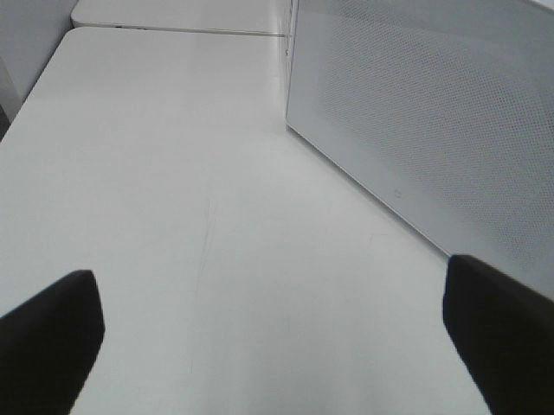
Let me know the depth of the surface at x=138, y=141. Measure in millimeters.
531 millimeters
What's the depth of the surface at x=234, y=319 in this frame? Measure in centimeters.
37.8 centimeters
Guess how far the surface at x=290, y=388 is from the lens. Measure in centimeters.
34.0 centimeters
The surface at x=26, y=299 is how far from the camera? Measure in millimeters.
384 millimeters
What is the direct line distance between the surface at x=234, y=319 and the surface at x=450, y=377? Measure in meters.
0.185 meters
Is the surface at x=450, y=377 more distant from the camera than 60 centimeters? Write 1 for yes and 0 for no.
0
